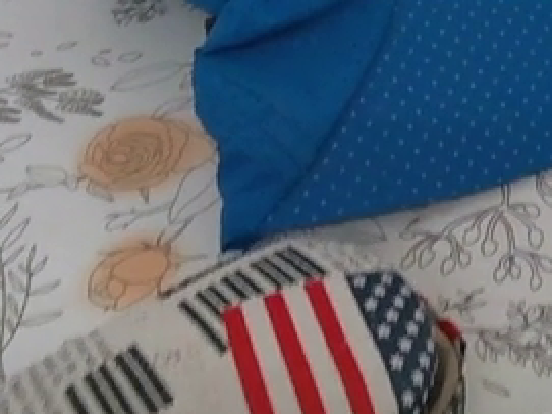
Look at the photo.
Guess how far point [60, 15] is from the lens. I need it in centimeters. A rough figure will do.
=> 26 centimeters.
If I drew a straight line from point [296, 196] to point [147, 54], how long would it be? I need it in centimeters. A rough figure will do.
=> 9 centimeters.
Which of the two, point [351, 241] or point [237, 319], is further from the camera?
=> Point [351, 241].
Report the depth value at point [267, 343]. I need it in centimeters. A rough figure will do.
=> 14 centimeters.
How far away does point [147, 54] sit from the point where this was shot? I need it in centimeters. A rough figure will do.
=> 25 centimeters.
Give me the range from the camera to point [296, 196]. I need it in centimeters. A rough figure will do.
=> 18 centimeters.
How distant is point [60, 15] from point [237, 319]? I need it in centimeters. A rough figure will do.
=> 15 centimeters.
